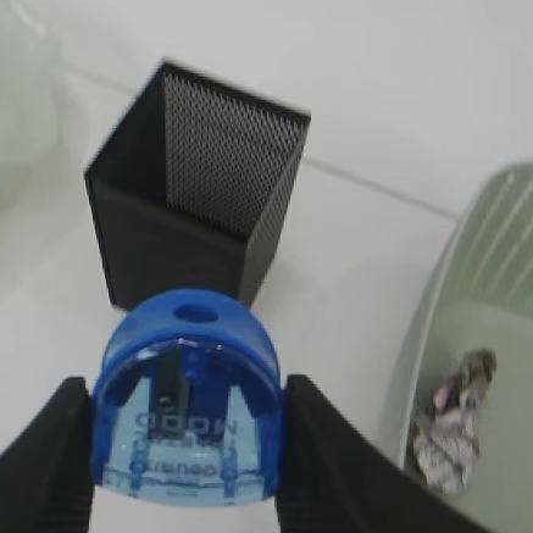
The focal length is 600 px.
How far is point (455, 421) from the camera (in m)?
0.28
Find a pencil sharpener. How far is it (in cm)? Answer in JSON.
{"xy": [188, 404], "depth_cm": 10.9}
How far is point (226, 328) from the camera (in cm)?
10.8
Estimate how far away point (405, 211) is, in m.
0.37
